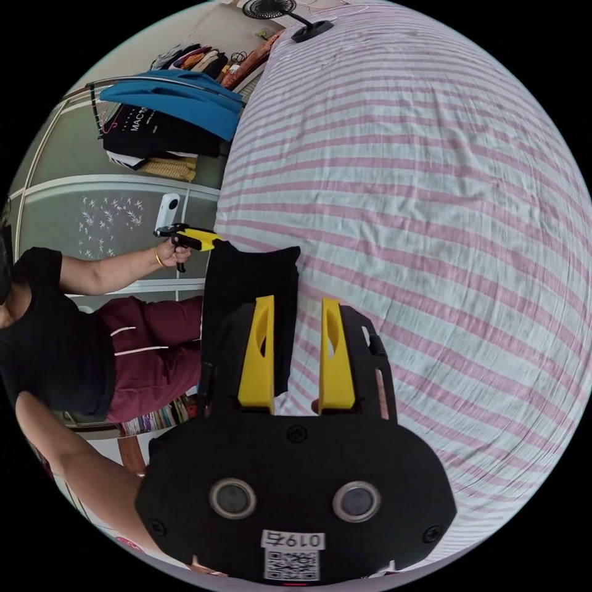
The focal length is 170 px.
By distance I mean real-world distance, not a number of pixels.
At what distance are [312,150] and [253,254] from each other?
0.657 feet

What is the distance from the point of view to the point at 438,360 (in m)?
0.125

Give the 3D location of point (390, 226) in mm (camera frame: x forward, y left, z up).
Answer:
(154, -94, 75)

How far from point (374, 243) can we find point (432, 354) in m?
0.125

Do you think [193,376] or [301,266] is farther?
[193,376]

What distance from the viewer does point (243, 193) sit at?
13.14 inches

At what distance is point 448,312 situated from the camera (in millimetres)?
121

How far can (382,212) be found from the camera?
0.158 m

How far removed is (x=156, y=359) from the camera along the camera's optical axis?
47.0cm

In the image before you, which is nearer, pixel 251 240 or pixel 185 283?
pixel 251 240

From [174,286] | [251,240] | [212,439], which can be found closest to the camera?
[212,439]

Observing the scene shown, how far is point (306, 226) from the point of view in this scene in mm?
225

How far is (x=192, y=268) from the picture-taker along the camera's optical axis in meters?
1.460

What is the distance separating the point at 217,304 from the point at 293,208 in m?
0.280

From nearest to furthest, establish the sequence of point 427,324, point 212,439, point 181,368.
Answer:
point 212,439 < point 427,324 < point 181,368

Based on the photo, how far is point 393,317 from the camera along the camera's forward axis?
0.157 metres

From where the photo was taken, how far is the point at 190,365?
56.4 centimetres

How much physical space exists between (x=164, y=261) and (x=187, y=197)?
121.0cm

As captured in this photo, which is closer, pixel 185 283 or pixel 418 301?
pixel 418 301

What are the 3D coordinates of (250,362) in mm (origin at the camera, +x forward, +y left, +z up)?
(73, 22, -28)

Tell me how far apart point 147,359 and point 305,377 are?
22.65 inches

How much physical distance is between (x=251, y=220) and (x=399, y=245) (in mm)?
276

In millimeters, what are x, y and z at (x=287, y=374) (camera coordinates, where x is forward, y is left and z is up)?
(248, 16, -113)
